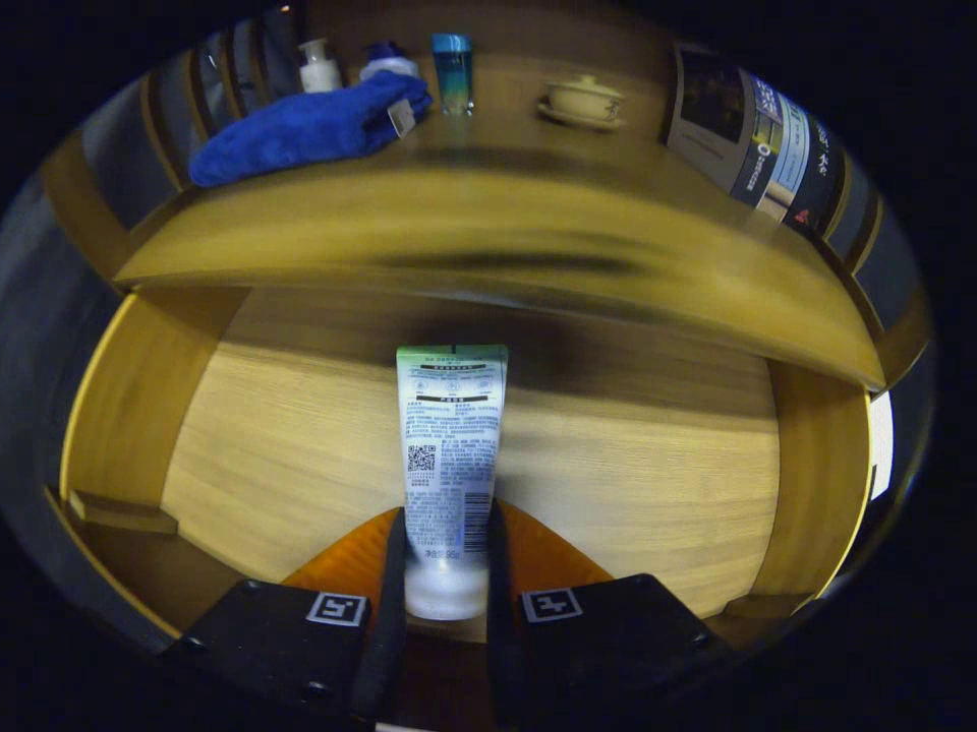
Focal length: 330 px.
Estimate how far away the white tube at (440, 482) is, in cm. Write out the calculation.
Physical size ≈ 3.4 cm
Edge pixels: (404, 482), (494, 482)
Size in pixels = 494 - 404 = 90 px
Distance from the camera = focal length * physical size / size in pixels = 330 * 3.4 / 90 = 12.5 cm
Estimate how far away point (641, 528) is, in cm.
18.0
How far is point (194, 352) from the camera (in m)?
0.242
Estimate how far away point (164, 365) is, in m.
0.209
